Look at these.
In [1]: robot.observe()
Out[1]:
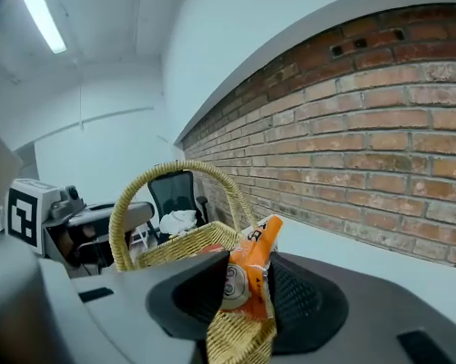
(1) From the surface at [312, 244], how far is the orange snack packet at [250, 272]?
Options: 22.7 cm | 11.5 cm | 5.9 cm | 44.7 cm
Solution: 44.7 cm
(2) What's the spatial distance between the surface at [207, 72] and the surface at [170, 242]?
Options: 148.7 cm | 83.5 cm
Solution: 83.5 cm
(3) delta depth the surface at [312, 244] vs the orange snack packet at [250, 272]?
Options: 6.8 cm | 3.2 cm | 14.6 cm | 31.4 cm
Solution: 31.4 cm
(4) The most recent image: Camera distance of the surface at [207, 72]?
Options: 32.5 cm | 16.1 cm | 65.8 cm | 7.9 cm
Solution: 65.8 cm
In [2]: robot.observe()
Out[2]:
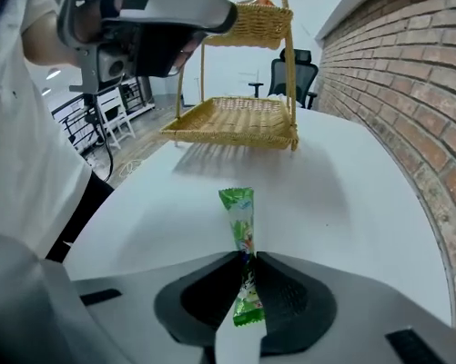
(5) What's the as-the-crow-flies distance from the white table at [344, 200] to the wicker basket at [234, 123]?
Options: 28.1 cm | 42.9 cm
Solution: 28.1 cm
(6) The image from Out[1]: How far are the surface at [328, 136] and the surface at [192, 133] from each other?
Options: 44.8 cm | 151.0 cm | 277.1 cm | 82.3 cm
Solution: 151.0 cm
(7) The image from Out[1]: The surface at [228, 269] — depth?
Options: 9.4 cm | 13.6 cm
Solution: 9.4 cm
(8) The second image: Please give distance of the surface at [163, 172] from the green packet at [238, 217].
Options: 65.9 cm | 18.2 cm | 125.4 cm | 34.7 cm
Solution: 18.2 cm
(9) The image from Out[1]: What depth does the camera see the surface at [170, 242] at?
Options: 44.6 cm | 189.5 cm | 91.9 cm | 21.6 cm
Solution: 21.6 cm
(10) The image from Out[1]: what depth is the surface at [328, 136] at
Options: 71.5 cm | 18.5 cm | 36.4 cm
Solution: 36.4 cm
